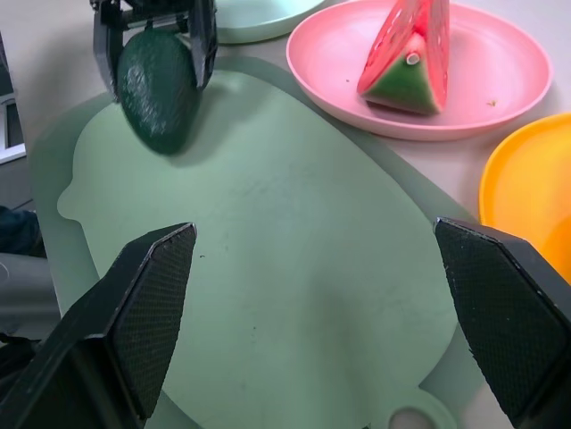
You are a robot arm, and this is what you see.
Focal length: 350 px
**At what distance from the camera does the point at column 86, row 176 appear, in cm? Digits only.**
24.0

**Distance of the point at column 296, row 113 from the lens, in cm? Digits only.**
26.4

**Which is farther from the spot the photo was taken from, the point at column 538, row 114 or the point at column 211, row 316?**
point at column 538, row 114

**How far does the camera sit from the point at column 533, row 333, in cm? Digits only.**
6.2

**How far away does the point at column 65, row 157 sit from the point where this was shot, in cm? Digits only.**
25.4

